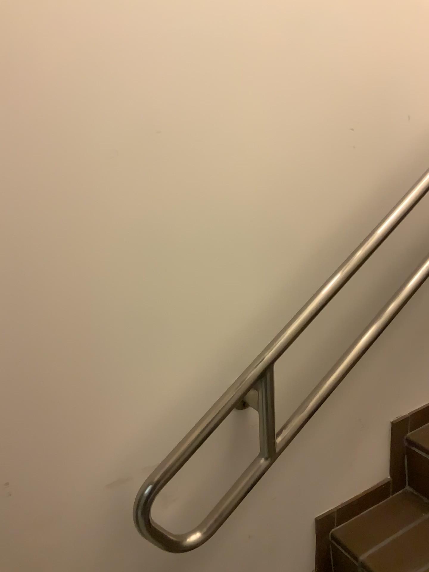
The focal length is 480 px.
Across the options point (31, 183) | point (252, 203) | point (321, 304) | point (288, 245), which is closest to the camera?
point (31, 183)

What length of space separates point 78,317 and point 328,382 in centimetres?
54

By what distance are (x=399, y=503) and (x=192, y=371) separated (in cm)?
79

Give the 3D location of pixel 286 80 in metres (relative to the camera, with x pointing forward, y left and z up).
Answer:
(0.92, -0.14, 0.38)

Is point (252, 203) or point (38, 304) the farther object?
point (252, 203)

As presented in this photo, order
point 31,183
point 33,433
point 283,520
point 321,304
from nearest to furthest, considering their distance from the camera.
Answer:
1. point 31,183
2. point 33,433
3. point 321,304
4. point 283,520

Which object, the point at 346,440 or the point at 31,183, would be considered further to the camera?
the point at 346,440

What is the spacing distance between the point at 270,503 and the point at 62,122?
95 centimetres

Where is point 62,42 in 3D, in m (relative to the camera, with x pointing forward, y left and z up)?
(0.71, 0.22, 0.35)

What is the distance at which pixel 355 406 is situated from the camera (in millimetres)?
1228

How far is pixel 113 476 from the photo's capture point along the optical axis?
2.98 feet

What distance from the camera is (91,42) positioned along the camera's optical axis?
2.40 feet

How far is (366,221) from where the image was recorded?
112cm

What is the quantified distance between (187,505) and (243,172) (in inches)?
27.7

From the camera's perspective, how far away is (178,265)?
888 millimetres

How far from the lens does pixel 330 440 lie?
47.4 inches

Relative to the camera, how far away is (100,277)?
2.67ft

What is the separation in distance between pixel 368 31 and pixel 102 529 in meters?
1.14

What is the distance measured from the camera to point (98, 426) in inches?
34.3

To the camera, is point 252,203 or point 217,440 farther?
point 217,440

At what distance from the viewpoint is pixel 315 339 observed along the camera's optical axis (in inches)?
43.4

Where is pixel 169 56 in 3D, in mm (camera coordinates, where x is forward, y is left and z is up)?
(797, 73, 373)

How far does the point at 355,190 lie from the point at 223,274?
378 mm
